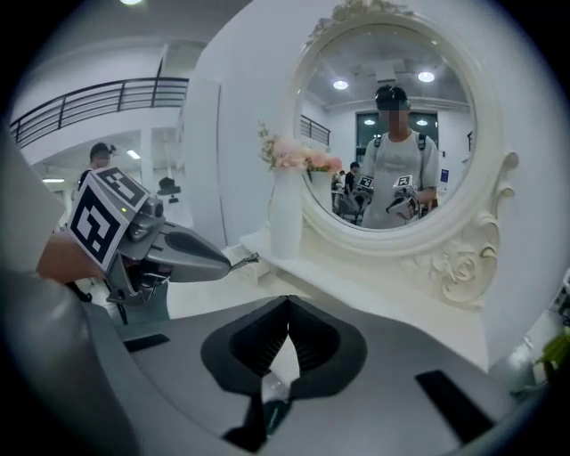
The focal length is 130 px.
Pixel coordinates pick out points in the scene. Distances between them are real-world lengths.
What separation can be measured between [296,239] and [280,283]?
0.152 metres

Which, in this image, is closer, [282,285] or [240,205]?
[282,285]

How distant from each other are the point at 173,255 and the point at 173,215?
5.118 ft

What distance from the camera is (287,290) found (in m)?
0.365

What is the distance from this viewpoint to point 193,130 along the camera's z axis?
2.288ft

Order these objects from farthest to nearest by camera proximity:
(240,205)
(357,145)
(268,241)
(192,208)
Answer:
(357,145) → (192,208) → (240,205) → (268,241)

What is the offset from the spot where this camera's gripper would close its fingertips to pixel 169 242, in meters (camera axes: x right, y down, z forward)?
(-0.136, -0.038, 0.024)

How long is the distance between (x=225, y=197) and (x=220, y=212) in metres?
0.177

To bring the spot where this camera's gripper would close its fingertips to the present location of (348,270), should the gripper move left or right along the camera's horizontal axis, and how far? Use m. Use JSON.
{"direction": "right", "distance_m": 0.156}

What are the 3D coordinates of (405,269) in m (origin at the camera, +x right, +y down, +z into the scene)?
(0.249, 0.085, 0.229)

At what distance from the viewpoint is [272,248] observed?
382 millimetres

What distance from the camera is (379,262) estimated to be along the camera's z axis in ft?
0.872

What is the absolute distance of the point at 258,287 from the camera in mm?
376

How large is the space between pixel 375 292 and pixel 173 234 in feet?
1.212

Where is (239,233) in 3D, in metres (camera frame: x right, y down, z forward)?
(-0.341, 0.027, 0.889)

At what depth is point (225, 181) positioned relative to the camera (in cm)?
85.8

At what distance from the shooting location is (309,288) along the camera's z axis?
374 millimetres

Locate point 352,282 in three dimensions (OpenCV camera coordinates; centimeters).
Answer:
(14.1, 11.8, 27.4)

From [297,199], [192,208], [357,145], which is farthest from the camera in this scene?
[357,145]

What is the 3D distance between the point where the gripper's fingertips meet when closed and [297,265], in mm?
236

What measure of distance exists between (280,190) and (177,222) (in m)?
1.155

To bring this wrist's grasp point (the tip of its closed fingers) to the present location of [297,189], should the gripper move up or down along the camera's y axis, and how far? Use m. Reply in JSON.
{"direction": "up", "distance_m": 0.151}

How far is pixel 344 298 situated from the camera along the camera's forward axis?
237 mm

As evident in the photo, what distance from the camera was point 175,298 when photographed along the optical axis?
0.988ft

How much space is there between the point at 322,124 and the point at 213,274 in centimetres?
476.5

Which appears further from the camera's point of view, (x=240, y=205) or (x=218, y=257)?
(x=240, y=205)

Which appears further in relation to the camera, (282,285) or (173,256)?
(282,285)
